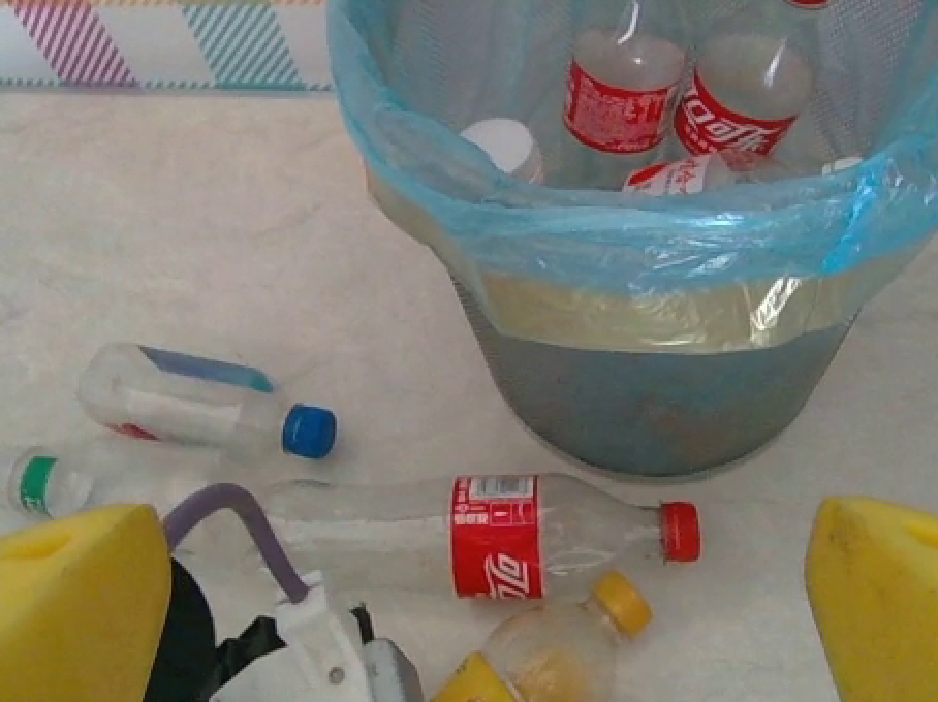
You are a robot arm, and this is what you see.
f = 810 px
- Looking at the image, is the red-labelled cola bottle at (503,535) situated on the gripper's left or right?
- The answer is right.
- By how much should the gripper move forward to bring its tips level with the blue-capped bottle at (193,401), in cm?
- Around 33.3 cm to go.
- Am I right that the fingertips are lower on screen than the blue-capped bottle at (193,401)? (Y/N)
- Y.
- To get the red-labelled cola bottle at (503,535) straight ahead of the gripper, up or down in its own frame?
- It's down.
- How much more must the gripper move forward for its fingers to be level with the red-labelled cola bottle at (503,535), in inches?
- About 9.3 in along the axis.
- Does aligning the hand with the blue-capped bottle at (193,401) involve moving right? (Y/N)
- N
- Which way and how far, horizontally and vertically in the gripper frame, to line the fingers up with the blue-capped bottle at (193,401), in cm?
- It's 17.4 cm to the left and 23.7 cm down.
